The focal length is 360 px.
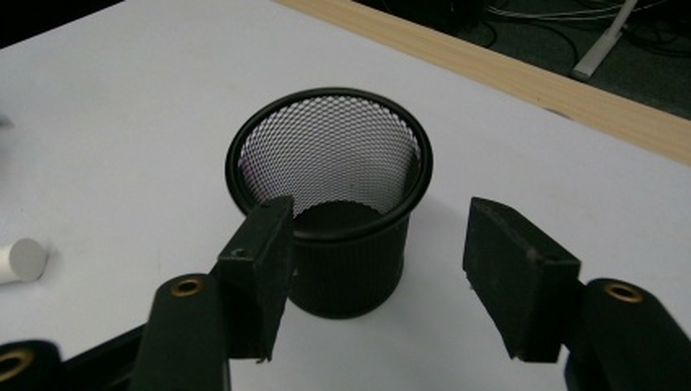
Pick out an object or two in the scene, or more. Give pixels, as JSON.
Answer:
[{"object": "black wire-mesh cup", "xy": [331, 196]}]

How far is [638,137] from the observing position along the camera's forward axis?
1.051 feet

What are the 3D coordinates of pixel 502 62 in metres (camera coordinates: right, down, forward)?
(0.179, -0.151, 0.401)

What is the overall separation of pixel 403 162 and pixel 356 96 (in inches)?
1.79

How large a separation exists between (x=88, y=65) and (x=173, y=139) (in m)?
0.175

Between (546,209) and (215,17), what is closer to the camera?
(546,209)

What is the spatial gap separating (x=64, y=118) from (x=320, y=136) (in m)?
0.272

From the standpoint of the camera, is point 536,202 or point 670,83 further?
point 670,83

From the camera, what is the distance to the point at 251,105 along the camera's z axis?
33.4cm

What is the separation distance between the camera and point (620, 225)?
0.246m

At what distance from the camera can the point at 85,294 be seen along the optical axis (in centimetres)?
22.3

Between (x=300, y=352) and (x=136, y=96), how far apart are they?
0.295 metres

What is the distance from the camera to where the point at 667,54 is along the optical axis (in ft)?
5.284

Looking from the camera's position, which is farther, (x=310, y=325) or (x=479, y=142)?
(x=479, y=142)

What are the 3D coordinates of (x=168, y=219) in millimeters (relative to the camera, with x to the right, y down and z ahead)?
(-127, 17, 255)

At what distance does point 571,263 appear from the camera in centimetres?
6.7

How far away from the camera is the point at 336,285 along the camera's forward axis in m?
0.182

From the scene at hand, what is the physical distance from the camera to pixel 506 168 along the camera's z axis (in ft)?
0.918
